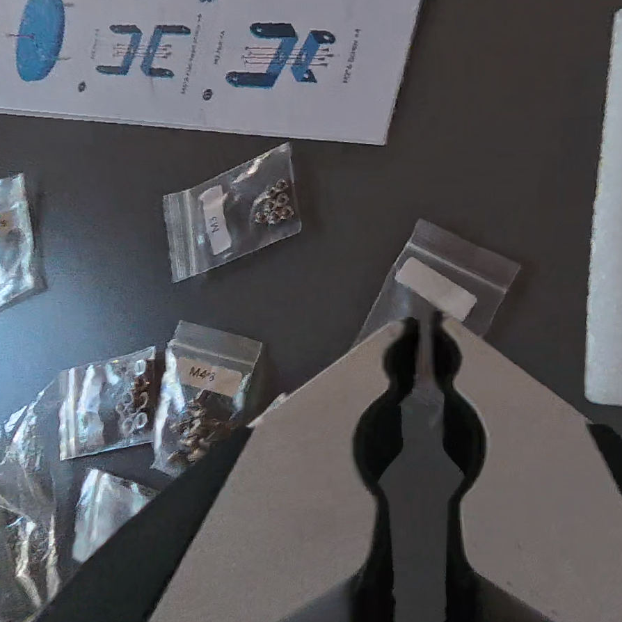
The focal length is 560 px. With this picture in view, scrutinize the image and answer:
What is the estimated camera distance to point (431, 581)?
171mm

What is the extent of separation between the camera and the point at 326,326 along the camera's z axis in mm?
214

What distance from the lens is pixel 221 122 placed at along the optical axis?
266mm

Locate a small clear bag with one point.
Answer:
[441,281]

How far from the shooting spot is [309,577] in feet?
0.23

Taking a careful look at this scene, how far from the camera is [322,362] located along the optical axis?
0.695 feet

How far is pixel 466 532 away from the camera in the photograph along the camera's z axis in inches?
2.79

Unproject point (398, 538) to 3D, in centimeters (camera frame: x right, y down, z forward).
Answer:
(3.1, 7.8, 18.1)

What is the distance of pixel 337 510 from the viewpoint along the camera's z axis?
0.08 metres

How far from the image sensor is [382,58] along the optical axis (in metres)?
0.22
